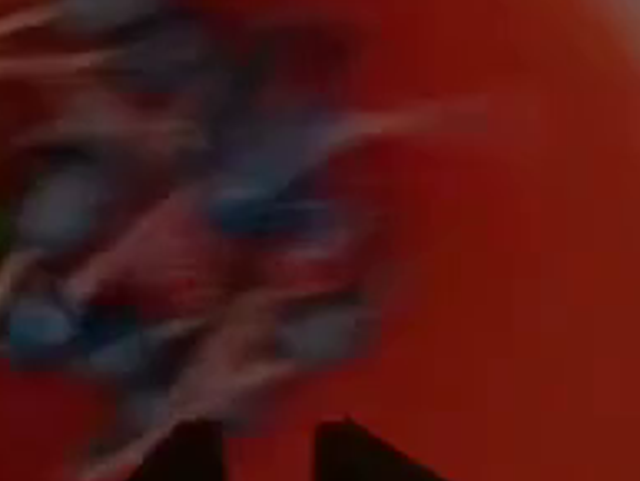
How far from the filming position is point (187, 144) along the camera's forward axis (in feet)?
0.777

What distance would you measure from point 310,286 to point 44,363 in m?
0.064

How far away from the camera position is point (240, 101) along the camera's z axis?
0.235 meters

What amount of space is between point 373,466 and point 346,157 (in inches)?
6.06

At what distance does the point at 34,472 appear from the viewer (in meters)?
0.246

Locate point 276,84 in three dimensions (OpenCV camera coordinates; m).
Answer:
(-0.010, -0.034, 0.235)

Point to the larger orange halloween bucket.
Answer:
[502,167]

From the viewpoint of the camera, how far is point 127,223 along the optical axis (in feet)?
0.786

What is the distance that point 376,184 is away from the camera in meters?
0.243

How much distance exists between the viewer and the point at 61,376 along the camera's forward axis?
0.806 ft

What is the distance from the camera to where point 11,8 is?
221mm

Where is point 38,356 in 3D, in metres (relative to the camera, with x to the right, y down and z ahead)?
(-0.066, 0.027, 0.244)

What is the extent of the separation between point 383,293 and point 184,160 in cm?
5.4

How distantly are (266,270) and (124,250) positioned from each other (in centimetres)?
3.3

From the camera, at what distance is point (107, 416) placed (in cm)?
25.0
